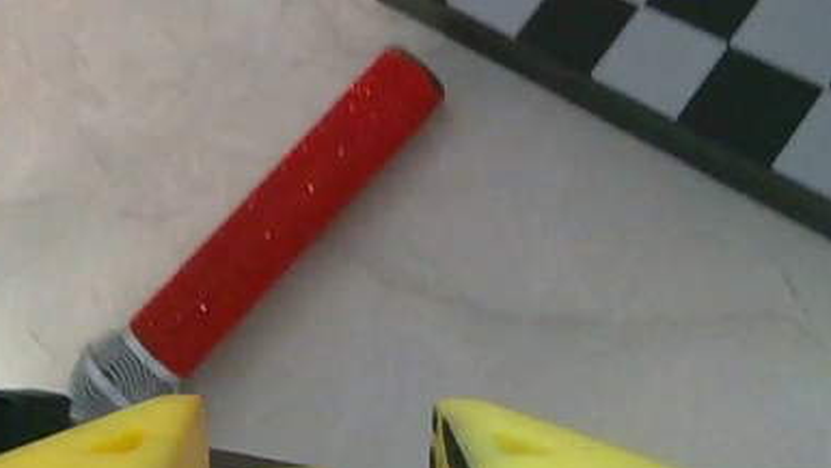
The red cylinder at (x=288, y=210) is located 12.0 inches from the end effector's fingertips.
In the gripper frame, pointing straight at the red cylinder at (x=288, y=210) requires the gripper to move down.
